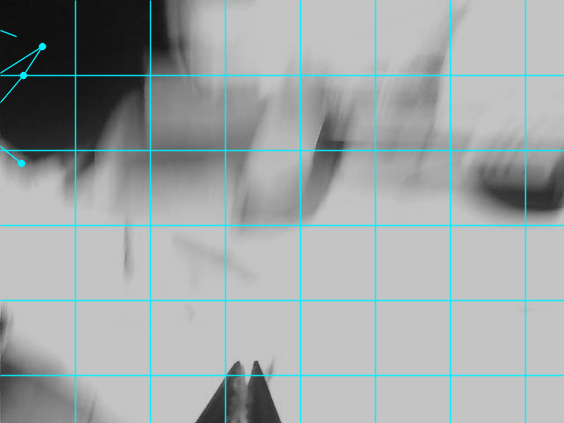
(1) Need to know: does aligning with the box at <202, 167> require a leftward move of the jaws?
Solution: Yes.
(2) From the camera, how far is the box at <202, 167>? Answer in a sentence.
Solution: The box at <202, 167> sits 37.5 centimeters from the camera.
